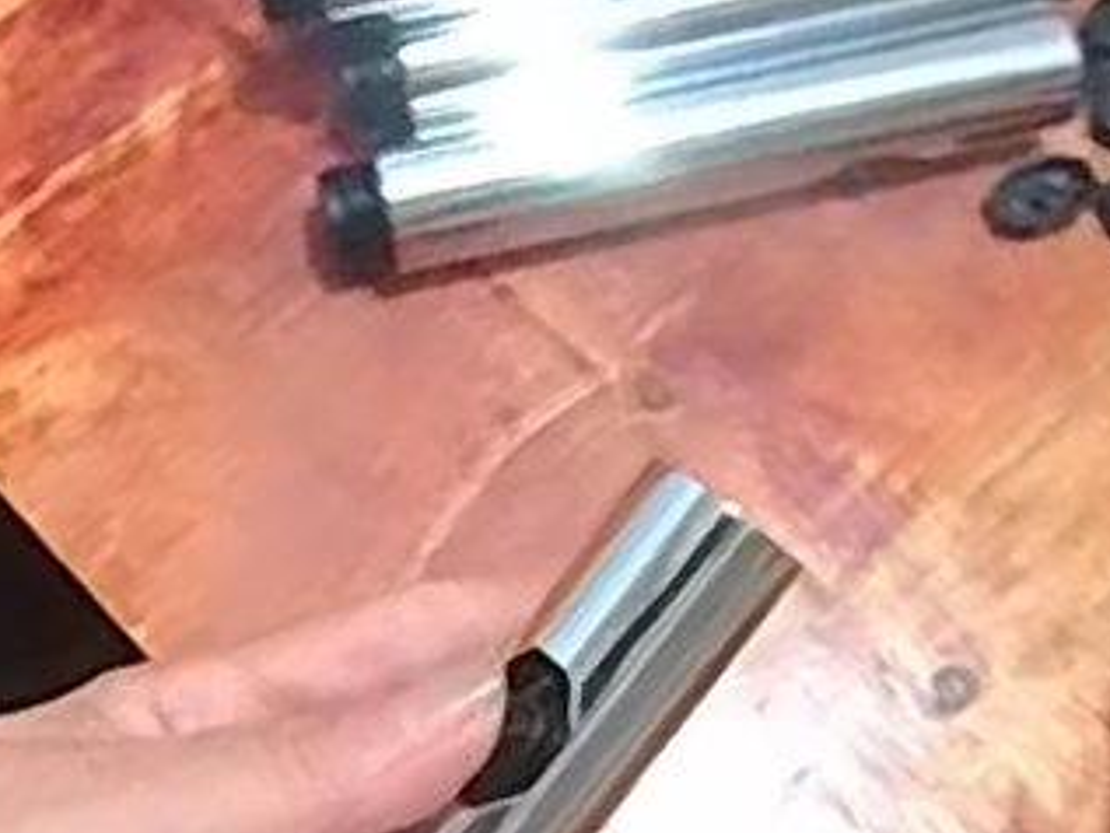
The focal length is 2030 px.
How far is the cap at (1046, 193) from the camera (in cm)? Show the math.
Endpoints: (984, 222), (1093, 173)
True span ~ 2.4 cm
Span in the image = sqrt((1093 - 984)**2 + (222 - 173)**2) = 120 px
Distance = focal length * true span / span in the image = 2030 * 2.4 / 120 = 40.6 cm
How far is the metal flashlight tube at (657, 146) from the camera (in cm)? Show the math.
Endpoints: (309, 235), (1078, 63)
True span ~ 15.5 cm
Span in the image = sqrt((1078 - 309)**2 + (235 - 63)**2) = 788 px
Distance = focal length * true span / span in the image = 2030 * 15.5 / 788 = 39.9 cm
